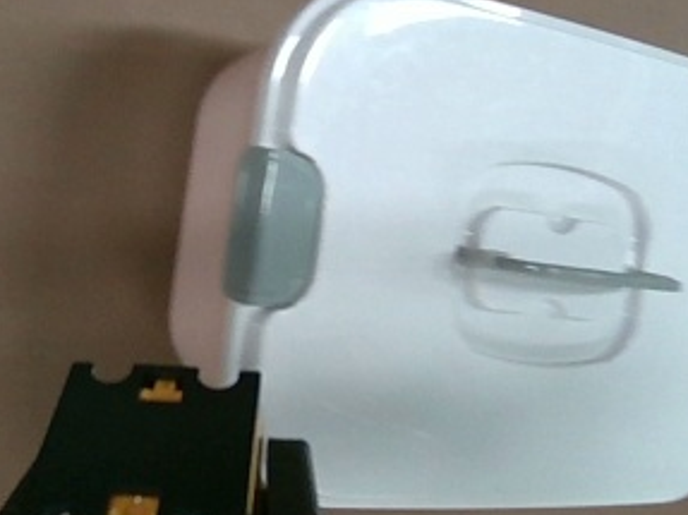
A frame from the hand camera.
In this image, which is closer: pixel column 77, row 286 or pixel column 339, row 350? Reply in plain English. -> Pixel column 339, row 350, by the look of it.
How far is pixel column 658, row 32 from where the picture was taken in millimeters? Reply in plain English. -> Estimated at 703 mm.
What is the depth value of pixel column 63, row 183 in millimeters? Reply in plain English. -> About 487 mm.
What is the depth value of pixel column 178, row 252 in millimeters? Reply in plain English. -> The depth is 509 mm.
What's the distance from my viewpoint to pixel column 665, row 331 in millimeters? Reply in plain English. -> About 511 mm.
